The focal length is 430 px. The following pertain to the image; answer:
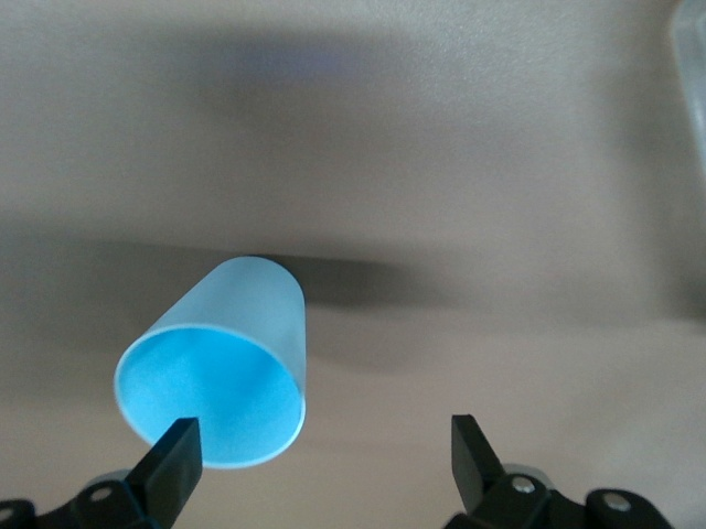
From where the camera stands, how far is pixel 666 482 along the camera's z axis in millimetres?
304

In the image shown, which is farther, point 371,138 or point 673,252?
point 673,252

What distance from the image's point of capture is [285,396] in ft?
0.652

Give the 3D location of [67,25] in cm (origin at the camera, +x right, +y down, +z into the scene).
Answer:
(-12.5, -10.5, 18.4)

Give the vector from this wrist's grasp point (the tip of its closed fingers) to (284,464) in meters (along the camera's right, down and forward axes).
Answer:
(-0.041, 0.082, 0.140)

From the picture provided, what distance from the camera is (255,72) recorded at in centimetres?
19.1

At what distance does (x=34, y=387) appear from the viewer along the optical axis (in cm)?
27.7

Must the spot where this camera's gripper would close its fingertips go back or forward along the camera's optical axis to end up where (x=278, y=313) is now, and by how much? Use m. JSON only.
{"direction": "forward", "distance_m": 0.025}

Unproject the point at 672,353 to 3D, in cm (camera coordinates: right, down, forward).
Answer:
(19.0, 5.2, 25.3)

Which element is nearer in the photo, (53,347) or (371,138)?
(371,138)

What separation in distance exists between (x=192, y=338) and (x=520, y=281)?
181 mm

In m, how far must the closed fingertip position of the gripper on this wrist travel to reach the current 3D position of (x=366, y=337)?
0.093

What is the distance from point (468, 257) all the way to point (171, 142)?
161 millimetres

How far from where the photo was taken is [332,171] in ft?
0.689

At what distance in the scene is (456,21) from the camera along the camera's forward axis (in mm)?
180

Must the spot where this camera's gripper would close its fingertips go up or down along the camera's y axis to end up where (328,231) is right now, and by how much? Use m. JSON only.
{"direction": "up", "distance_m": 0.078}

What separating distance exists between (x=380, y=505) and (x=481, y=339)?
6.49 inches

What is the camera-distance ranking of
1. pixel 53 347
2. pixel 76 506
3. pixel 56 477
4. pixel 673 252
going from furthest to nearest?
pixel 56 477, pixel 53 347, pixel 673 252, pixel 76 506

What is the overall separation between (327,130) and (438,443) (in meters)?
0.219

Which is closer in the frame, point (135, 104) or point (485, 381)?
point (135, 104)

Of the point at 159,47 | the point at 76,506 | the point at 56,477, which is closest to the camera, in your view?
the point at 76,506

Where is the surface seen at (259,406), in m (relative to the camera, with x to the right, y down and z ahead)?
(-0.046, 0.068, 0.206)

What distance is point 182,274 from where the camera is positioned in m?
0.238

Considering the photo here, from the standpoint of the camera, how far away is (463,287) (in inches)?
9.34

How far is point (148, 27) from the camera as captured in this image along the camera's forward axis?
18.4cm

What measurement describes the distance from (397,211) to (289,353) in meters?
0.092

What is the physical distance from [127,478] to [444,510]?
27.9cm
